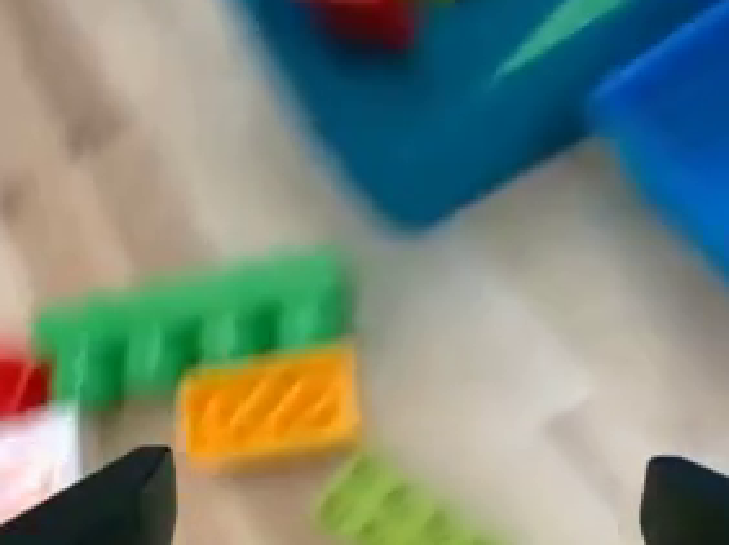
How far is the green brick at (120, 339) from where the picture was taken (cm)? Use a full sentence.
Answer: The z-distance from the camera to the green brick at (120, 339) is 33.0 centimetres.
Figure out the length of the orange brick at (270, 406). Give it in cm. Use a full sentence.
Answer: The span of the orange brick at (270, 406) along its longest direction is 6.6 centimetres.
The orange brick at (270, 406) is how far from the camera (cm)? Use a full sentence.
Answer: The range from the camera to the orange brick at (270, 406) is 30.5 centimetres.
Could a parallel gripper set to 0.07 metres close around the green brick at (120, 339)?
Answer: yes
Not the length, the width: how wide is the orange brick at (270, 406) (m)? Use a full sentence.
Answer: The true width of the orange brick at (270, 406) is 0.037 metres.
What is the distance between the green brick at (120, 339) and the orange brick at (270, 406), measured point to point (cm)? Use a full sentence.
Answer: A straight line from the green brick at (120, 339) to the orange brick at (270, 406) would be 7.0 centimetres long.
